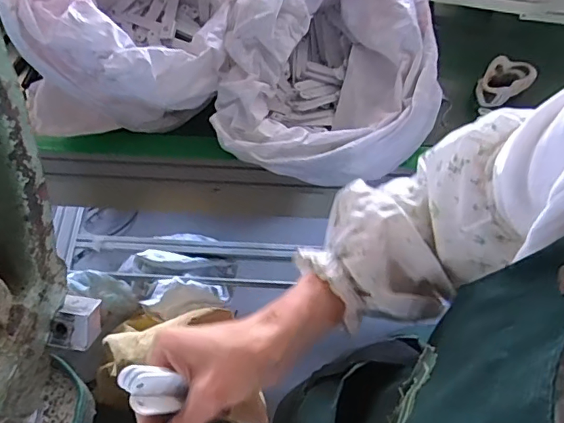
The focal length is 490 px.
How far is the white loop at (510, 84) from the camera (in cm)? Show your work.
Edge pixels: (477, 106), (536, 69)
Real span ≈ 11.3 cm
Apparent span = sqrt((536 - 477)^2 + (106 - 69)^2) = 70 px
Distance from the camera = focal length * real span / apparent span = 490 * 11.3 / 70 = 79.1 cm
